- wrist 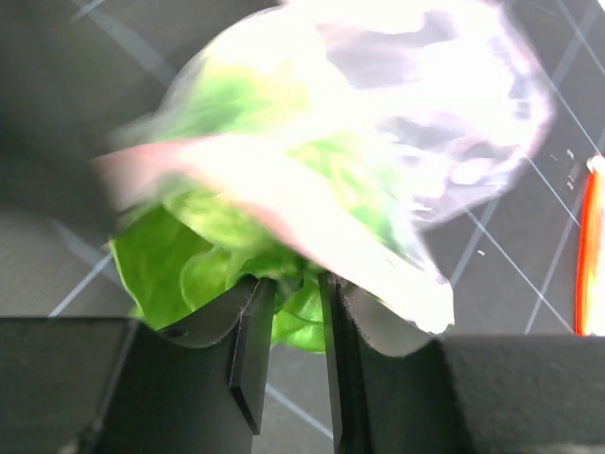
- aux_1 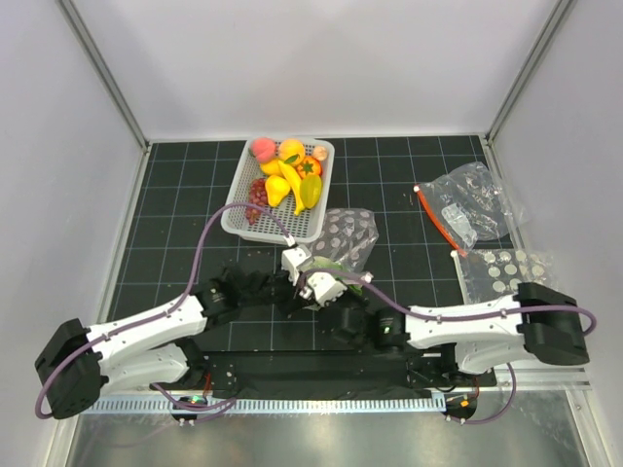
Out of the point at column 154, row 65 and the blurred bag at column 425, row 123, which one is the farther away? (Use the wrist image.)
the blurred bag at column 425, row 123
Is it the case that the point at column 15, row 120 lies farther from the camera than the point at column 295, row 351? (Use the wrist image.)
no
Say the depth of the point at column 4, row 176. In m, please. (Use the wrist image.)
around 0.187 m
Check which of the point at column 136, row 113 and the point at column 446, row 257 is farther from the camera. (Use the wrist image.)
the point at column 446, row 257
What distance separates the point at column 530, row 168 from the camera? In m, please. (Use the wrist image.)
around 0.377 m
